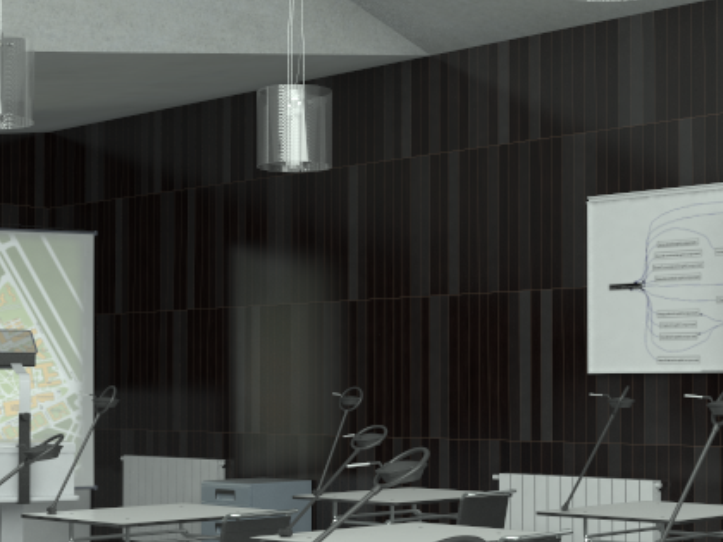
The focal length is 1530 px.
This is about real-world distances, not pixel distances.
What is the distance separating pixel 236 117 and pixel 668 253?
12.2ft

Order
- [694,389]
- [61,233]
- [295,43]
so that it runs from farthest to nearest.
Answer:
[61,233] → [295,43] → [694,389]

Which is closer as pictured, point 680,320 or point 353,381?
point 680,320

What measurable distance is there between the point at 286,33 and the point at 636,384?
2.76 m

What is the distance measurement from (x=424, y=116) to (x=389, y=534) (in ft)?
14.7

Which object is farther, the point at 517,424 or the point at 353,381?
the point at 353,381

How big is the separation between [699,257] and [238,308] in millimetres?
3669

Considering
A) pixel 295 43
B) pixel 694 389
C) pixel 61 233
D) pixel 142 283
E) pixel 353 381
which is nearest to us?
pixel 694 389

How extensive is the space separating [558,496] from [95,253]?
4.73m

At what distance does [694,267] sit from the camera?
26.5ft

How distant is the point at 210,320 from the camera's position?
35.4ft

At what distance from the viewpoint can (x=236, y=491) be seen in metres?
9.66

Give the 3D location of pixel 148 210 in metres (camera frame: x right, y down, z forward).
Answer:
(-1.58, -0.44, 11.35)

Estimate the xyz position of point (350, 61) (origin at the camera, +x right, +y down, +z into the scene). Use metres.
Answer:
(-0.07, -1.27, 9.37)

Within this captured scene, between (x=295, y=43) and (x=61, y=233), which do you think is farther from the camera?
(x=61, y=233)

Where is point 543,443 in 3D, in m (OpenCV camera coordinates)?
(1.04, 0.99, 8.73)

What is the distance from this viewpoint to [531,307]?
8.85 m

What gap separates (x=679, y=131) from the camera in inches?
326

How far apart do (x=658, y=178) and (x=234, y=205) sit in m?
3.43

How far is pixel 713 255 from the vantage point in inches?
315

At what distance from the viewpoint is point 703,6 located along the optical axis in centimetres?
825

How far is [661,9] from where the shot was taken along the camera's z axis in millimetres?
8420

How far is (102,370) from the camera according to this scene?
1161 cm
